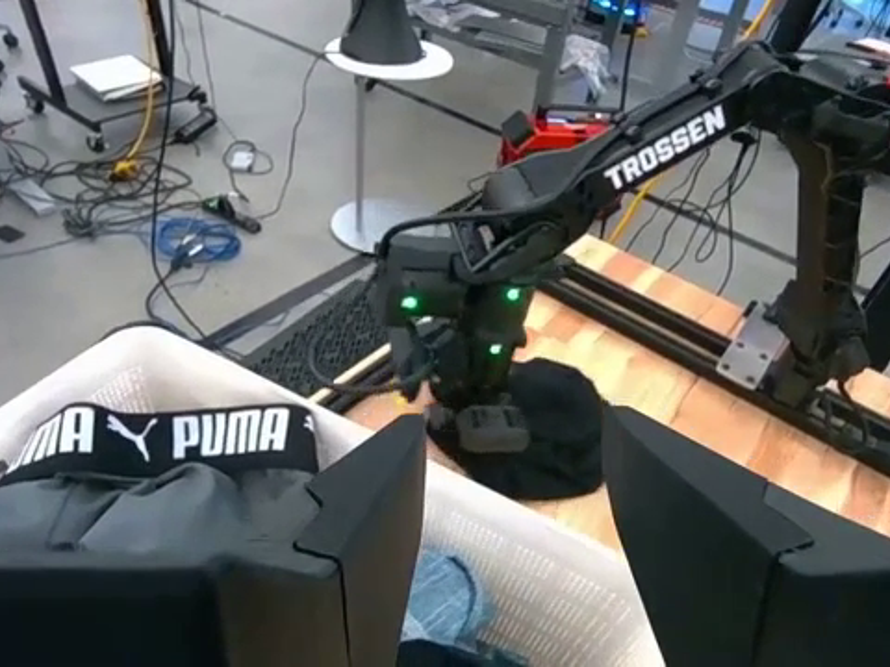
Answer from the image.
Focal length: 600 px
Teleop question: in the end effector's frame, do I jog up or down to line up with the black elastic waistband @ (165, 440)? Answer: Go down.
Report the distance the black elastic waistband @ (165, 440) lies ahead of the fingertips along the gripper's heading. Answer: Roughly 21.9 cm.
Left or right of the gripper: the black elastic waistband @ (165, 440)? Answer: The black elastic waistband @ (165, 440)? left.
